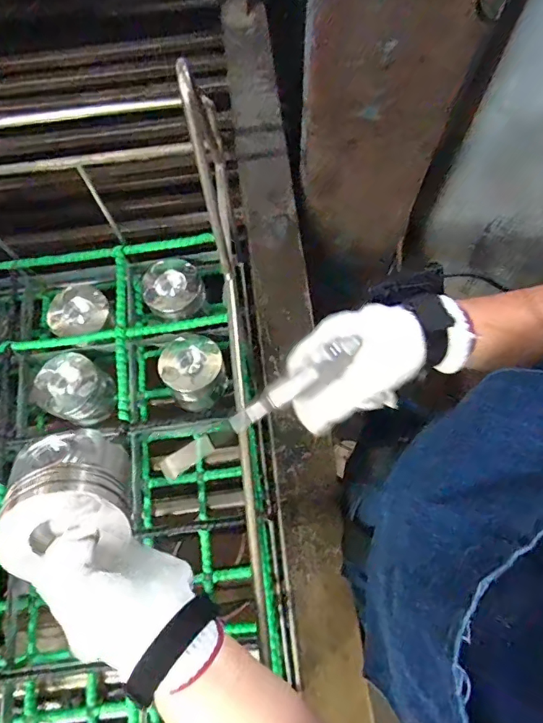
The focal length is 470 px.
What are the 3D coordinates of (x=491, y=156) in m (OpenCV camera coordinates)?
(0.411, -0.382, 0.870)

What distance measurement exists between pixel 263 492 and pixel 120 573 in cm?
33.2

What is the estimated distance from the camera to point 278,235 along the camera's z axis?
0.763 m

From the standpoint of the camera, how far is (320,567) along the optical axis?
0.598m

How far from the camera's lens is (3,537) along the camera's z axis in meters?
0.312

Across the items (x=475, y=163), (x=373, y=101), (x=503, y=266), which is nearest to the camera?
(x=373, y=101)

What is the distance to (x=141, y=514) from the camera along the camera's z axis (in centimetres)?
64.3

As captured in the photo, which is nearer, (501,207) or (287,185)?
(287,185)

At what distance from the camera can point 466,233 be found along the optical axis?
1.054 meters

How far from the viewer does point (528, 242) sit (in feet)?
2.955

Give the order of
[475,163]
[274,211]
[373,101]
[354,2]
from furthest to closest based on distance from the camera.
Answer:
[475,163] > [274,211] > [373,101] > [354,2]

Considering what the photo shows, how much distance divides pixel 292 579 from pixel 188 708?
0.305m

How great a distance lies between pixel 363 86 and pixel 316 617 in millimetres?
711

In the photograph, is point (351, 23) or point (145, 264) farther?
point (145, 264)

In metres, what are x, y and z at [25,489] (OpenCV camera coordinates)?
(-0.170, 0.088, 0.323)

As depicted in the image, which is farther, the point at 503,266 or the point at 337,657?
the point at 503,266

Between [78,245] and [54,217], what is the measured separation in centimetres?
6.0

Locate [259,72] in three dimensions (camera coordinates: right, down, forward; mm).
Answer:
(-22, -536, 866)

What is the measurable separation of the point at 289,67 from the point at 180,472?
92.1 centimetres

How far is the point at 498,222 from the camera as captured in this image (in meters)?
1.002

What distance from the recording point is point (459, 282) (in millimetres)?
1174

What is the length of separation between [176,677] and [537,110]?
899 millimetres

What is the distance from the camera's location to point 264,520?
631 mm
